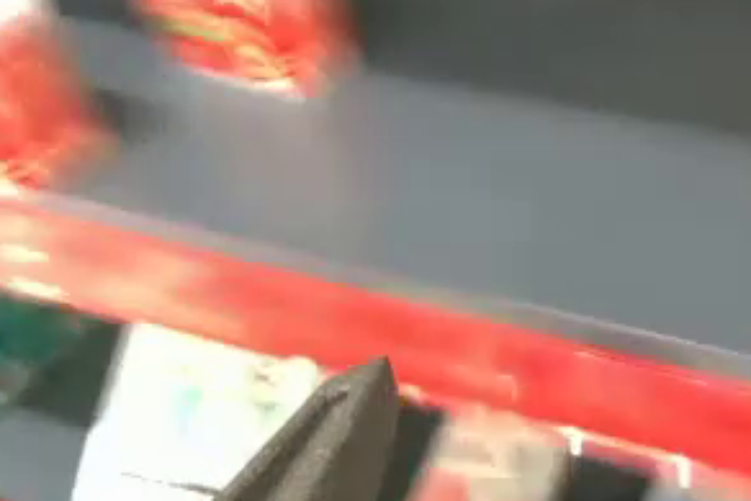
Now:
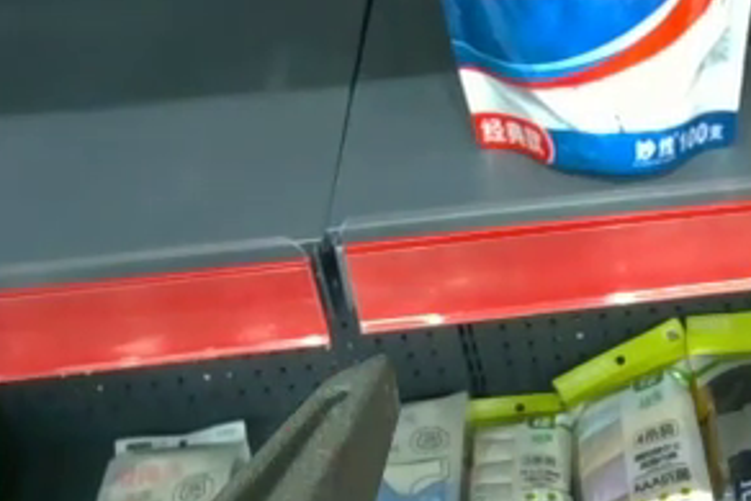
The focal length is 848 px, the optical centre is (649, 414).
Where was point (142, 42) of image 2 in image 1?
[668, 43]
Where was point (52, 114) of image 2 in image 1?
[570, 112]
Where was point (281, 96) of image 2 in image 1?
out of view
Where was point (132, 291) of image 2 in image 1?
[633, 383]
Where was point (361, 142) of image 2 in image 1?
out of view
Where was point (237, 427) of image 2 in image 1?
hidden
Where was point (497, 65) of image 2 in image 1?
out of view
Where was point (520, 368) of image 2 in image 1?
out of view
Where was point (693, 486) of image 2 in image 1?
out of view
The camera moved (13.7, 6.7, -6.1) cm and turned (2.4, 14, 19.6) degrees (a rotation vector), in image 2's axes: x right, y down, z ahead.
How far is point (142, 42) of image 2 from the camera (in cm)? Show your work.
Match in image 1: (668, 43)
Lens distortion: small
Corrected for the turn = (668, 43) rotated by (-2.4, -14, -19.6) degrees = (338, 121)
Shift in x = 338 − 142 = 196 px
Pixels from centre = 338 − 649 = -311 px
Depth = (focal length × move right − pixels from centre × move ahead) / shift = (848 × 13.7 − (-311) × (-6.1)) / 196 = (11617.6 − 1897.1) / 196 = 9720.5 / 196 = 49.6 cm
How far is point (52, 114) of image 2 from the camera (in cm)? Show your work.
Match in image 1: (570, 112)
Lens distortion: small
Corrected for the turn = (570, 112) rotated by (-2.4, -14, -19.6) degrees = (259, 214)
Shift in x = 259 − 52 = 207 px
Pixels from centre = 259 − 649 = -390 px
Depth = (focal length × move right − pixels from centre × move ahead) / shift = (848 × 13.7 − (-390) × (-6.1)) / 207 = (11617.6 − 2379) / 207 = 9238.6 / 207 = 44.6 cm
